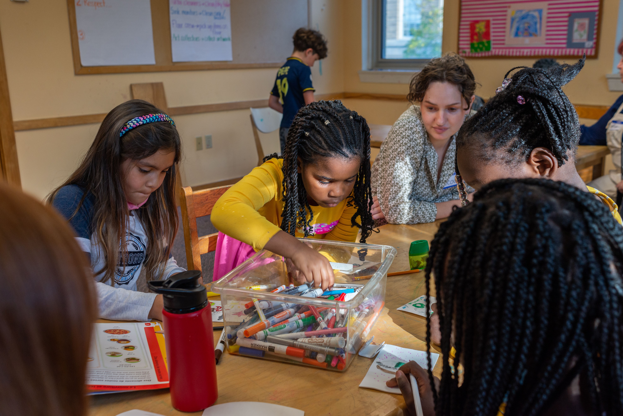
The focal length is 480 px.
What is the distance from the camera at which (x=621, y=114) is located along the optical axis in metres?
2.97

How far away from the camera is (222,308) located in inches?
36.6

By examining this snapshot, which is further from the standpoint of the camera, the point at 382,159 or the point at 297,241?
the point at 382,159

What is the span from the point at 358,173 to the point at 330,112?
0.21 m

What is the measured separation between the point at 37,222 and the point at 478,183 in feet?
3.21

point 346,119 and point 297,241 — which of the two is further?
point 346,119

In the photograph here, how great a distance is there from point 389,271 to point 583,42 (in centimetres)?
355

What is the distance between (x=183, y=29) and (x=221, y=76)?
523 mm

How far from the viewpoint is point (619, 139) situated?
290cm

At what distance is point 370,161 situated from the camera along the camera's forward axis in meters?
1.44

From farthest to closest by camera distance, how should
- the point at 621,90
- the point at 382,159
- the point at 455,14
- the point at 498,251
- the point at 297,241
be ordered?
1. the point at 455,14
2. the point at 621,90
3. the point at 382,159
4. the point at 297,241
5. the point at 498,251

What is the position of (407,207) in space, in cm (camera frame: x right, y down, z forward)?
(35, 0, 175)

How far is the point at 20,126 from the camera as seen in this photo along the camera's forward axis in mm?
3258

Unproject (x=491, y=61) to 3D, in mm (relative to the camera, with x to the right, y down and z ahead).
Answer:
(1634, -1330, 4344)

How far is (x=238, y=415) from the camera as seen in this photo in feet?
2.33

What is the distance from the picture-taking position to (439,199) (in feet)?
6.36

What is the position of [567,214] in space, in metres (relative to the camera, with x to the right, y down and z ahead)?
(0.28, 0.01, 0.52)

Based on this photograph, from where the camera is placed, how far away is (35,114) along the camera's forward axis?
334cm

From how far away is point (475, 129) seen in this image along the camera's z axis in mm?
1131

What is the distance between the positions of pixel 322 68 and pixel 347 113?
4.10 metres

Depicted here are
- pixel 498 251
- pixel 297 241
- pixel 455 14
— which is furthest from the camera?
pixel 455 14

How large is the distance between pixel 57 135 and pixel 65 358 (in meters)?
3.56
